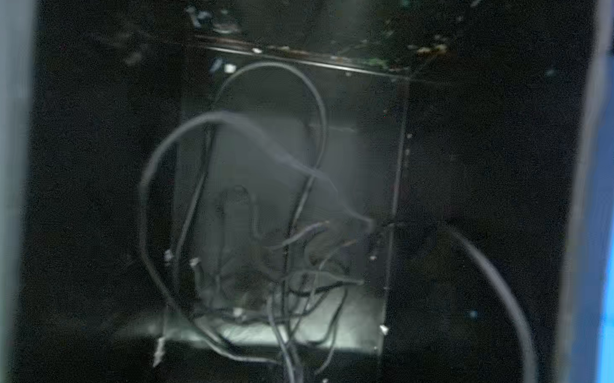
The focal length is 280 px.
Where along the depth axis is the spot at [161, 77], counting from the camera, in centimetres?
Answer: About 9.4 cm.
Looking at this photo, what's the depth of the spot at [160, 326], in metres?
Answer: Maybe 0.109 m.
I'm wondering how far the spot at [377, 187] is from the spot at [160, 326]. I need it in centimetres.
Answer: That's roughly 10.8 cm.
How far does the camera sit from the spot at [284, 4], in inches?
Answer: Somewhere near 3.7 in.
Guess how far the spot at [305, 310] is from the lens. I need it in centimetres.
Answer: 12.5 cm or so.
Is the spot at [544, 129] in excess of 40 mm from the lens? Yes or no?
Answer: Yes.
